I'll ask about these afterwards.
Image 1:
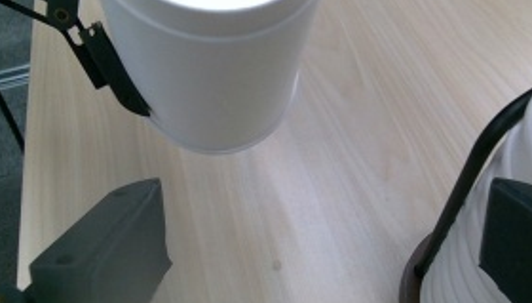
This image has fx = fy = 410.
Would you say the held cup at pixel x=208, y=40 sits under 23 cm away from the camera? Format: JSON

{"value": true}

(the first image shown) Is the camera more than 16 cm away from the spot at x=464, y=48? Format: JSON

{"value": true}

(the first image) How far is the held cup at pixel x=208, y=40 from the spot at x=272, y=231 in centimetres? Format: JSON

{"value_cm": 16.1}

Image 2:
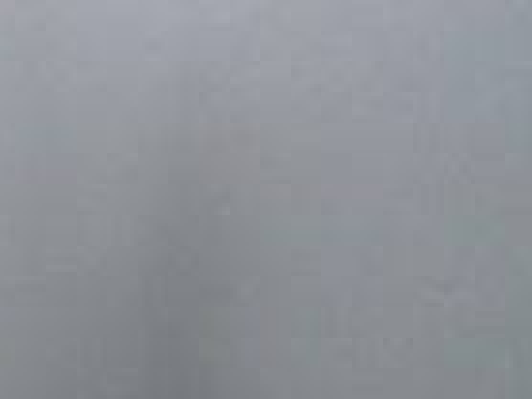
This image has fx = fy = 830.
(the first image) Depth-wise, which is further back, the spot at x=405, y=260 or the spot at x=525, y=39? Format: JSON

{"value": "spot at x=525, y=39"}

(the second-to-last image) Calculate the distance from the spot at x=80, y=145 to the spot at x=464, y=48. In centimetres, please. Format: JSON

{"value_cm": 31.8}

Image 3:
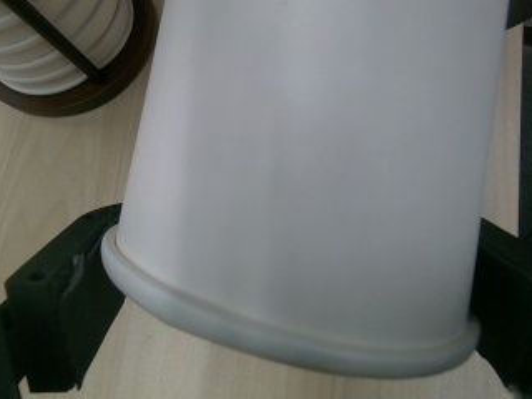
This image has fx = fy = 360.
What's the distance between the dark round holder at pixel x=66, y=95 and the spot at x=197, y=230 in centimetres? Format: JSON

{"value_cm": 16.6}

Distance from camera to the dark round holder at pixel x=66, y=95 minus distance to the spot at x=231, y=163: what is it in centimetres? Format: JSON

{"value_cm": 12.3}

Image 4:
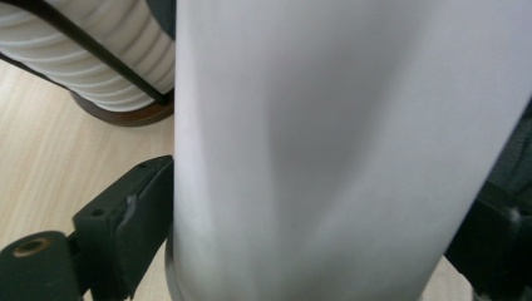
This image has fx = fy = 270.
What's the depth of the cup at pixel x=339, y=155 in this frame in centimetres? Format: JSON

{"value_cm": 5.2}

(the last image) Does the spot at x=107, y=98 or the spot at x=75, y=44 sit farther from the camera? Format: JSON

{"value": "spot at x=107, y=98"}

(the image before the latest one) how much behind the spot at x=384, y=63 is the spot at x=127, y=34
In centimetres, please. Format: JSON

{"value_cm": 12.7}

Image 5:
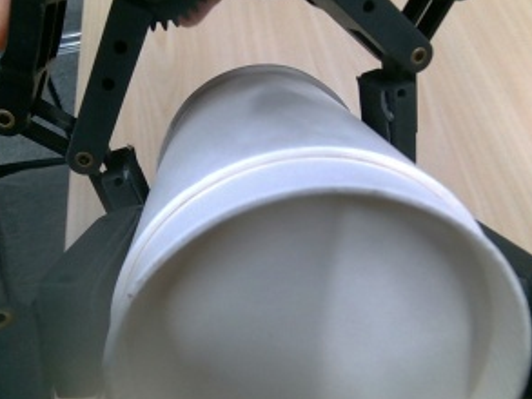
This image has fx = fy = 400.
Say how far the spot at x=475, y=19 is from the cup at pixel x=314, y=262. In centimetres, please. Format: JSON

{"value_cm": 35.0}

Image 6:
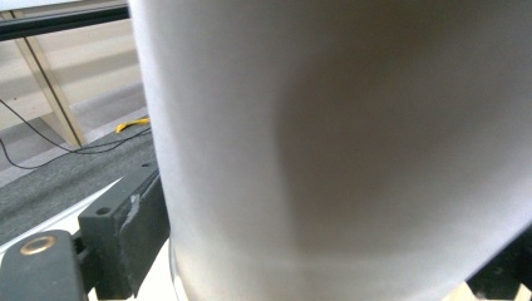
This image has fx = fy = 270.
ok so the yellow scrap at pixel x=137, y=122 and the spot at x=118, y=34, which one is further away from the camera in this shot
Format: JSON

{"value": "yellow scrap at pixel x=137, y=122"}

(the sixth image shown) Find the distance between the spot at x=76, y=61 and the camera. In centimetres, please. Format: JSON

{"value_cm": 121.0}

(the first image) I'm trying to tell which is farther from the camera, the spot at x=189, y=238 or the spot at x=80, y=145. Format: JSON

{"value": "spot at x=80, y=145"}

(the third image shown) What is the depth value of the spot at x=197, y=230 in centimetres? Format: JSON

{"value_cm": 6.1}

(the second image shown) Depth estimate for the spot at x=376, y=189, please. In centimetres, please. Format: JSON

{"value_cm": 5.9}

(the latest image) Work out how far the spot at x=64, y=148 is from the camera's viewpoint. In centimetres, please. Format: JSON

{"value_cm": 134.4}

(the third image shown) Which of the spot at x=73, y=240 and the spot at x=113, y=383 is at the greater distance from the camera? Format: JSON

{"value": "spot at x=113, y=383"}

